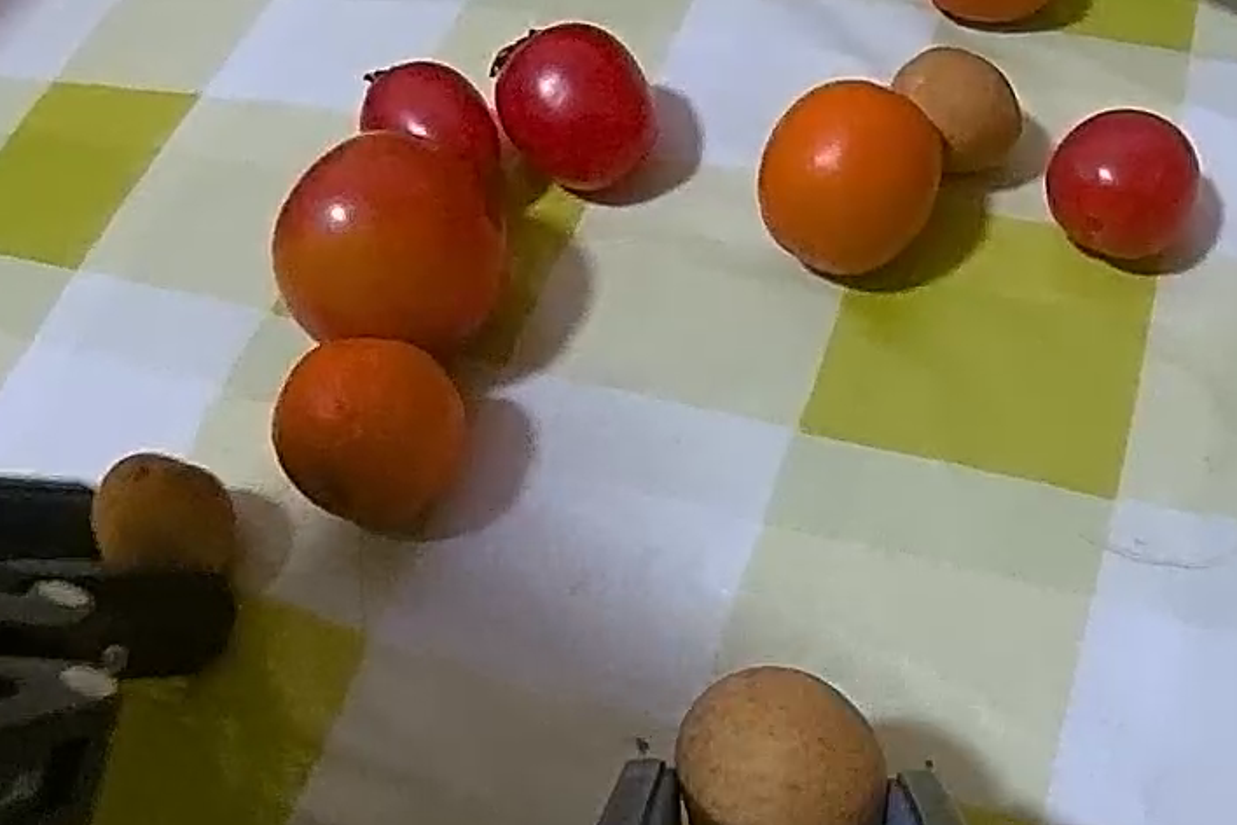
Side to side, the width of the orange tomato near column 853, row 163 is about 32 millimetres.
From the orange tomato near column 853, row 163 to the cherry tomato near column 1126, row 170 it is 50 millimetres.
